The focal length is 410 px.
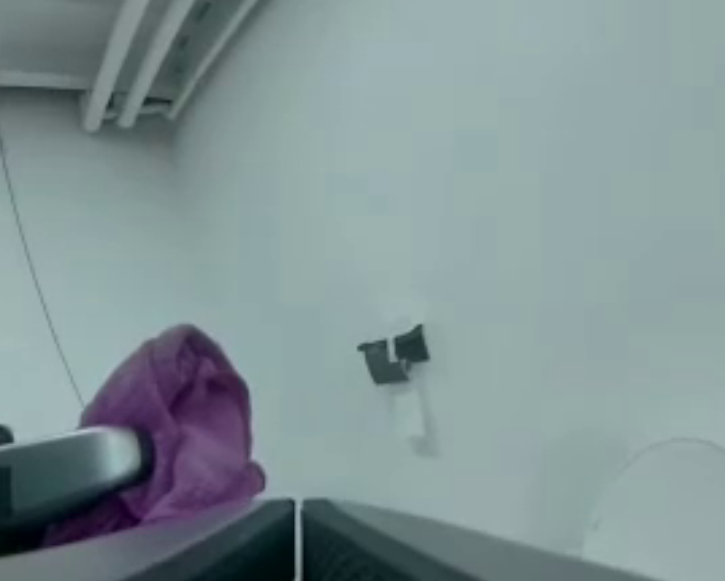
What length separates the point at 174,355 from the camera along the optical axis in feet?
0.544

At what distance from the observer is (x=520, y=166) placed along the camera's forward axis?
966mm

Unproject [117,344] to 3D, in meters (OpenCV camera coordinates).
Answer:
(-1.078, 0.241, 1.591)

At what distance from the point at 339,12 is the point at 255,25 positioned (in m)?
0.510

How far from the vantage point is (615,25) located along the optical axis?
30.03 inches

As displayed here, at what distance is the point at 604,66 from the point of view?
0.799 m

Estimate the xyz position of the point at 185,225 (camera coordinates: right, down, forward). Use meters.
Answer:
(-0.929, -0.352, 2.010)

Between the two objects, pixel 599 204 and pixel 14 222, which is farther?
pixel 14 222

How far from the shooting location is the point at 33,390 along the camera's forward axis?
1.288 meters

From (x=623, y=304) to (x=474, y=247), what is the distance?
1.265 ft

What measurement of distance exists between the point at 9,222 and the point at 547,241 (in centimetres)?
203.6

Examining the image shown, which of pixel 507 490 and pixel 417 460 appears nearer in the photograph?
pixel 507 490

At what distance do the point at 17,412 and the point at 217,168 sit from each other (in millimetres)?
1403

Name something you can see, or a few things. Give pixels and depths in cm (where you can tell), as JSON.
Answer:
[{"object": "cloth", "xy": [160, 431], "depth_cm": 14.2}, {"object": "raised lid", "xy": [688, 541]}]

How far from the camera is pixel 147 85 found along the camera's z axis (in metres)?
1.638

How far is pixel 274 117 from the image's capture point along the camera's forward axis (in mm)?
1526

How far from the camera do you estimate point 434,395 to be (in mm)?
1205

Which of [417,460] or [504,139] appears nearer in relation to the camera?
[504,139]
